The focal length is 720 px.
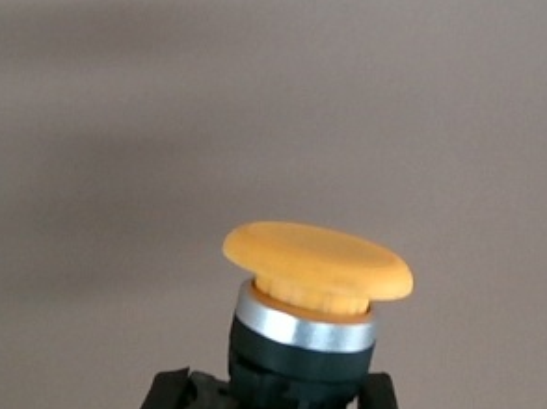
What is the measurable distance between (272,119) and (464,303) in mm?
155

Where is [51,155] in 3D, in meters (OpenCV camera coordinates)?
(-0.107, -0.024, 0.354)

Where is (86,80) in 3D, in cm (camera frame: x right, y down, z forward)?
(-8.8, -5.9, 34.4)

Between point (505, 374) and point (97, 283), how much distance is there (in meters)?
0.24

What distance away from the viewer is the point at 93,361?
0.39 m

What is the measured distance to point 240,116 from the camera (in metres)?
0.36

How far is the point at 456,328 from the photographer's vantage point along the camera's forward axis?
0.41 metres

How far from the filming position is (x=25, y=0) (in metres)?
0.33

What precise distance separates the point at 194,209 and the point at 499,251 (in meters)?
0.17

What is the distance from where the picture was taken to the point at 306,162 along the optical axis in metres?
0.37

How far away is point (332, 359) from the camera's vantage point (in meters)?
0.14

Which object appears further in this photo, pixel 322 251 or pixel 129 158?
pixel 129 158

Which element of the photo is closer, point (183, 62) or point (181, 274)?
point (183, 62)

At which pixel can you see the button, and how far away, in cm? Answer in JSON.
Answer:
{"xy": [313, 300], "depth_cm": 14.5}

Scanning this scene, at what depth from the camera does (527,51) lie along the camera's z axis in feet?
1.19

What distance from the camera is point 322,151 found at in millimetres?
368

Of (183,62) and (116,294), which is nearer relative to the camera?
(183,62)

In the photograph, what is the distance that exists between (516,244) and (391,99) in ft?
0.37
